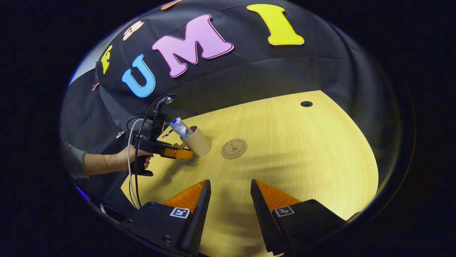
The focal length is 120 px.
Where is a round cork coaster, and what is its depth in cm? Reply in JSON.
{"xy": [233, 149], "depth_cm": 35.4}
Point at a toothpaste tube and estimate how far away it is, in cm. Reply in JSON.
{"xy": [178, 125], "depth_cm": 34.0}
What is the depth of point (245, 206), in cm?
19.0
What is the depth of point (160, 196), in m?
0.289
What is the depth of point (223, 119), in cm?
56.3
